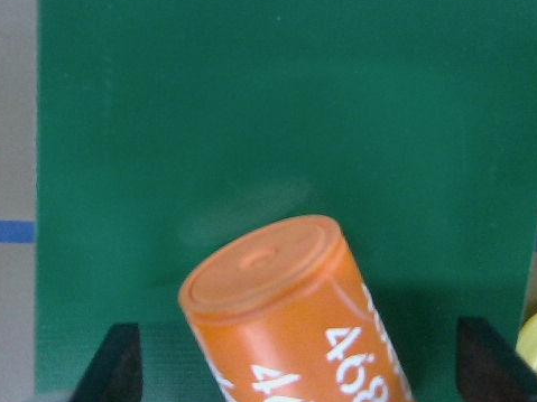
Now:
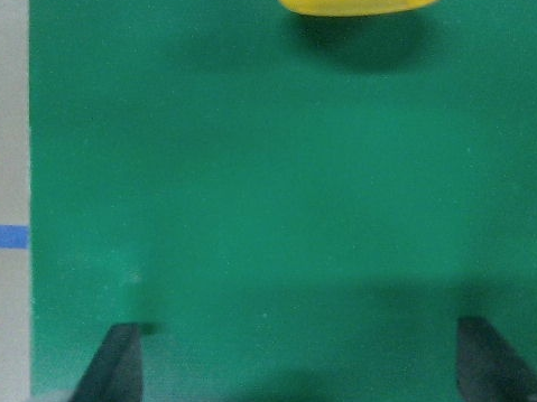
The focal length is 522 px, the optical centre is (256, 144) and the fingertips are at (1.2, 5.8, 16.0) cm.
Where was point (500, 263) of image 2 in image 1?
[476, 260]
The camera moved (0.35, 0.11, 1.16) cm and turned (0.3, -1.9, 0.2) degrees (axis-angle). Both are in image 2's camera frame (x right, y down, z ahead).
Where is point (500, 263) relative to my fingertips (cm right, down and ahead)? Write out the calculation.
Same point in image 1: (476, 260)
Lens distortion: small
Without the rotation = (476, 260) rotated by (-0.3, 1.9, -0.2) degrees = (497, 264)
Parallax in x = 497 − 500 = -3 px, too small to triangulate
Estimated depth ≈ 14.6 cm
Right of the camera = (x − centre x) × depth / focal length = (500 − 256) × 14.6 / 522 = 6.8 cm
Down from the camera = (y − centre y) × depth / focal length = (263 − 144) × 14.6 / 522 = 3.3 cm
From the fingertips = (right, down, depth) − fingertips = (6.8, 3.3, 14.6) − (1.2, 5.8, 16.0) = (5.6, -2.5, -1.4) cm
Would closing now pinch that exact spot? no
